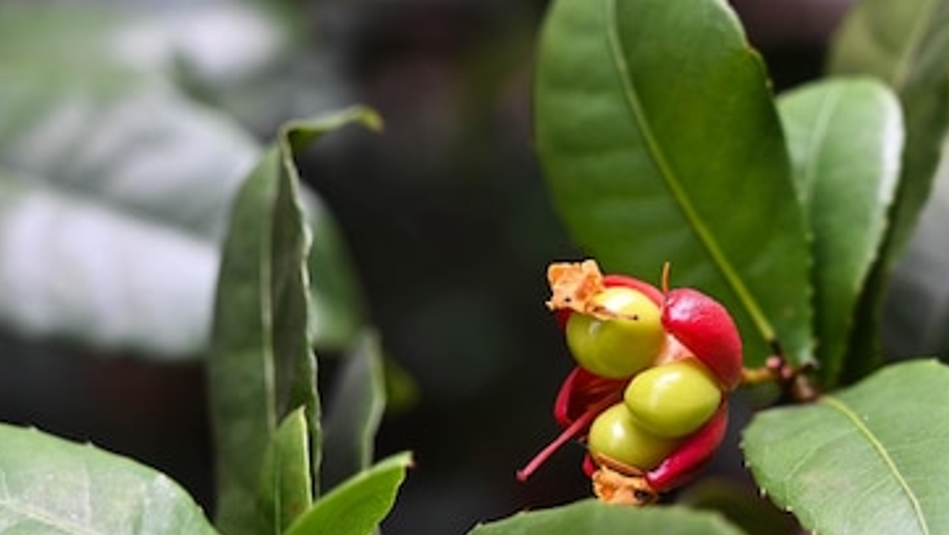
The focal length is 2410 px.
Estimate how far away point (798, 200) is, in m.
0.233
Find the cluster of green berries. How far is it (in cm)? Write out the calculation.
Position in the image: (640, 381)
Edge pixels: (625, 276), (656, 496)
Size in pixels = sqrt((656 - 625)^2 + (496 - 276)^2) = 222 px
Real size: about 2.0 cm
Depth = focal length * real size / size in pixels = 2410 * 2.0 / 222 = 21.7 cm
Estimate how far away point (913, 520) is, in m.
0.199
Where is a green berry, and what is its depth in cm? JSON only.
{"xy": [672, 399], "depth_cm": 21.3}
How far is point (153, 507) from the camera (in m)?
0.213
